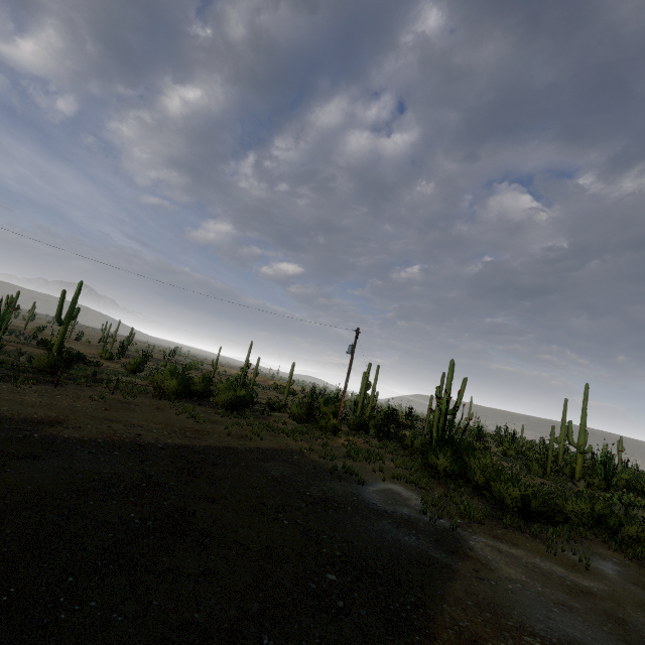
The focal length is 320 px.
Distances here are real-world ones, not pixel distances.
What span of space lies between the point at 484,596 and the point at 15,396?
16651mm

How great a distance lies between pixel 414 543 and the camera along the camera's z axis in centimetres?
857

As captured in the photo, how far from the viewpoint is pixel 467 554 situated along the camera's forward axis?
8.79 m

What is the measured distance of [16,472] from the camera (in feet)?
21.7

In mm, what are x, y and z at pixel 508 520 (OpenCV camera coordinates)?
(7288, 7762, 12641)

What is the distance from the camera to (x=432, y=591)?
650 cm

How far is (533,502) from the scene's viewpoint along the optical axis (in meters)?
12.6

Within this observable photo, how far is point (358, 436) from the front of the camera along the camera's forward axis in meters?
24.4

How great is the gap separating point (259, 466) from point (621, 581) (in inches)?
468

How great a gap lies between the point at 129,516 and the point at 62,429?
5.59 m

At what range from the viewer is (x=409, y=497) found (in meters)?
13.1

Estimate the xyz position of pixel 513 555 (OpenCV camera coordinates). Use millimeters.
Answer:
(5718, 6986, 9656)

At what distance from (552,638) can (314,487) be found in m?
6.78

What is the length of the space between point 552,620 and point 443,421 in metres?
16.1

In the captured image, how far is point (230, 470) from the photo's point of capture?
1036 cm

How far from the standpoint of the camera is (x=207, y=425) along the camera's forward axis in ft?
53.7

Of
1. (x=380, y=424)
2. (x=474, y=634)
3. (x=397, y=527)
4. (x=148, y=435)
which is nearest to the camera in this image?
(x=474, y=634)

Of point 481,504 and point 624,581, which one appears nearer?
point 624,581

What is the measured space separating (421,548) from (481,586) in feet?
4.91

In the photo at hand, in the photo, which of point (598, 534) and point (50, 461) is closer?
point (50, 461)

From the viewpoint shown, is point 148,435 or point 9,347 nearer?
point 148,435

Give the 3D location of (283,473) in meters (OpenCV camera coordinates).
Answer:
(-1.39, 5.41, 11.57)

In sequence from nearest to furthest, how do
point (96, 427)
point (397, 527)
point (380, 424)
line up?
1. point (397, 527)
2. point (96, 427)
3. point (380, 424)
